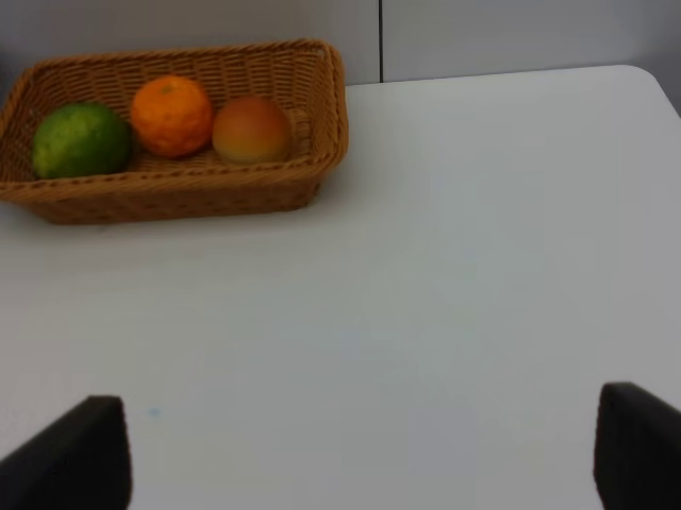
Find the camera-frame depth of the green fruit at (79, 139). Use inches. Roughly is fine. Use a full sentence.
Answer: The green fruit at (79, 139) is at a depth of 21 inches.
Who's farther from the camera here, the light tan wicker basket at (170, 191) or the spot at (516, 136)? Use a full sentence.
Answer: Given the light tan wicker basket at (170, 191) and the spot at (516, 136), the farther one from the lens is the spot at (516, 136).
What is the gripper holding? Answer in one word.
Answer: Nothing
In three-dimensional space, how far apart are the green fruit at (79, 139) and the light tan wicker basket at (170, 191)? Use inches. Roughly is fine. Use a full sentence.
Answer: A straight line from the green fruit at (79, 139) to the light tan wicker basket at (170, 191) would be 4 inches long.
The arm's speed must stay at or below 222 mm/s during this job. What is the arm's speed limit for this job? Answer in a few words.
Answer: 222 mm/s
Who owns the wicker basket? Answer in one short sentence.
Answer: I can't tell from the photo who owns it.
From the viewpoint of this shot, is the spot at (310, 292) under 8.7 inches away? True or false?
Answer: False.
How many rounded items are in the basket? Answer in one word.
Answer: Three
